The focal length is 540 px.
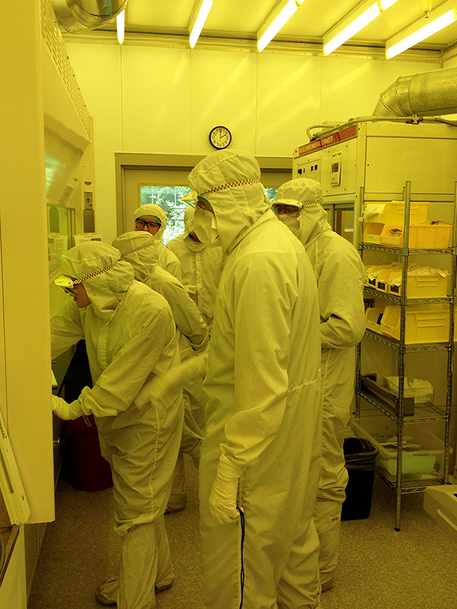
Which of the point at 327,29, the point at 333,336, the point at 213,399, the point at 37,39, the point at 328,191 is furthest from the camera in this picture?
the point at 327,29

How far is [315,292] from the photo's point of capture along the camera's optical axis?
5.64 ft

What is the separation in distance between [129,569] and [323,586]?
90 centimetres

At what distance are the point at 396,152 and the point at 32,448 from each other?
2810mm

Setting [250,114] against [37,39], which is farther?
[250,114]

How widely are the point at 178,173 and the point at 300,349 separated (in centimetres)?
387

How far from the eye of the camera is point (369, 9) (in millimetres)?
3648

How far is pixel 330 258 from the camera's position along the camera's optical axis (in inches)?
99.0

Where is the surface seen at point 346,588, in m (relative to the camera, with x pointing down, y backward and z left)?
(1.27, -2.39, -0.52)

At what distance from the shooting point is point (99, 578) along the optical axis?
7.97ft

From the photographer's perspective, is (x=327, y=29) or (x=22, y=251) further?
(x=327, y=29)

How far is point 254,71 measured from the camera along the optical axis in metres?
5.03

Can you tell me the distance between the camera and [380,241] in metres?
3.03

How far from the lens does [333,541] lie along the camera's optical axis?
2.40 meters

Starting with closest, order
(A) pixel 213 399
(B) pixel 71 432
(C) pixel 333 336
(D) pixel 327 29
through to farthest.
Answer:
(A) pixel 213 399 < (C) pixel 333 336 < (B) pixel 71 432 < (D) pixel 327 29

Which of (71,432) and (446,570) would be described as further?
(71,432)

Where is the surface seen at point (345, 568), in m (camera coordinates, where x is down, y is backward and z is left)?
(1.25, -2.54, -0.55)

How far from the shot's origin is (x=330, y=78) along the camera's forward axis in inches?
203

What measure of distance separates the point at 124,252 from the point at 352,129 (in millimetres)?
1643

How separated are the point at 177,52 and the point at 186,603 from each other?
4411 millimetres

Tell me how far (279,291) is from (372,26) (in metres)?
4.09

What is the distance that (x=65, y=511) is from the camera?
2984 mm

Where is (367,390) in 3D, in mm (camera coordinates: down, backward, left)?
(552, -3455, -896)
